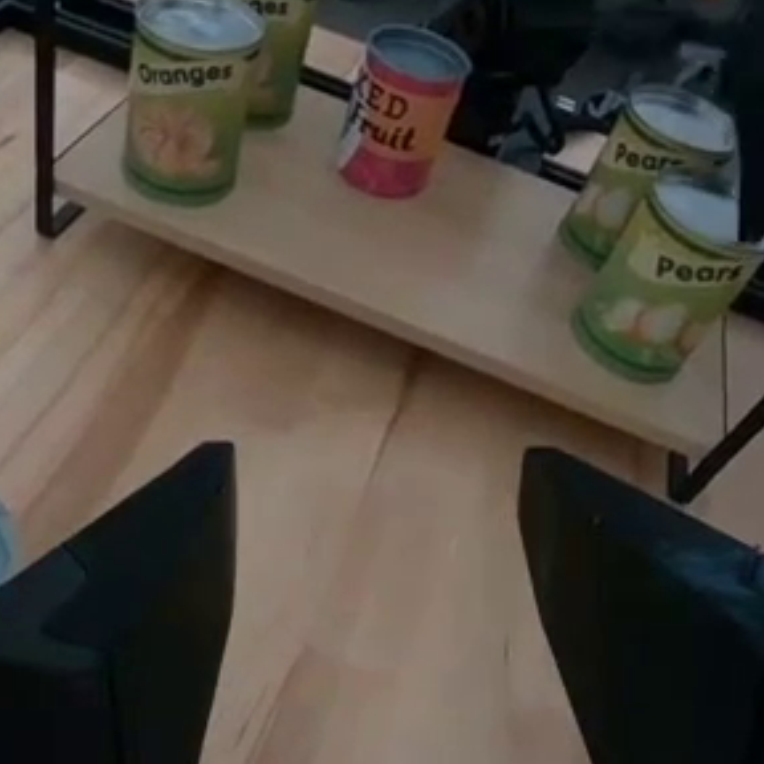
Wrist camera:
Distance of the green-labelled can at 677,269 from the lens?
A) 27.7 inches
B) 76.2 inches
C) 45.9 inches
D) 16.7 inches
D
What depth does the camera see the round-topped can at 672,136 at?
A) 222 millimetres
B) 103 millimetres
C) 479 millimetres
C
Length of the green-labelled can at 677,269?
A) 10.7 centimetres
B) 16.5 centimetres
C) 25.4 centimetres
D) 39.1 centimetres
A
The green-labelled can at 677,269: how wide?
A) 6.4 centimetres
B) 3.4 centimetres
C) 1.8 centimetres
A
